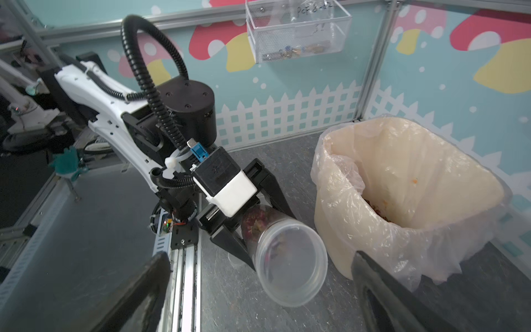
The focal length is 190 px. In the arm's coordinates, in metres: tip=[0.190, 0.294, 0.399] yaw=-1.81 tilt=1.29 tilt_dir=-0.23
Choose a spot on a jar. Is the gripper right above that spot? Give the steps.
Jar: at (290, 256)
Where the gripper would land: (265, 294)
Gap right in the picture ~ 0.019 m
Gap up in the picture ~ 0.022 m
Picture right, in the arm's axes = (cos(yaw), sin(yaw)) = (cos(-1.81), sin(-1.81)) = (-0.237, -0.972)
Picture up, in the arm's axes = (-sin(yaw), cos(yaw)) = (0.972, -0.237)
Move = gap right * picture right + gap up * picture up = 0.019 * (-0.237, -0.972) + 0.022 * (0.972, -0.237) = (0.017, -0.024) m
Goal = tip + move = (0.190, 0.294) + (0.017, -0.024) = (0.207, 0.270) m
Length of the move = sqrt(0.017**2 + (-0.024)**2) = 0.029 m
Lined up (within 0.02 m)? 0.029 >= 0.02, so no
